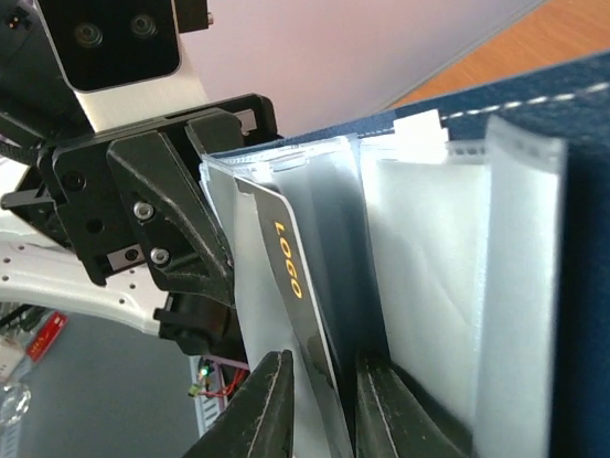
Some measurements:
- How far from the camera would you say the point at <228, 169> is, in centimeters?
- 10.8 cm
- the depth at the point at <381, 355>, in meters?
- 0.092 m
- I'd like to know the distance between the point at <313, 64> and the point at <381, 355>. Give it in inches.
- 25.8 in
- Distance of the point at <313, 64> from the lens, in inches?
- 26.8 in
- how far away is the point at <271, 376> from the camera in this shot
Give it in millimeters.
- 79 mm
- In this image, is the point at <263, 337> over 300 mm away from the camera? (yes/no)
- No
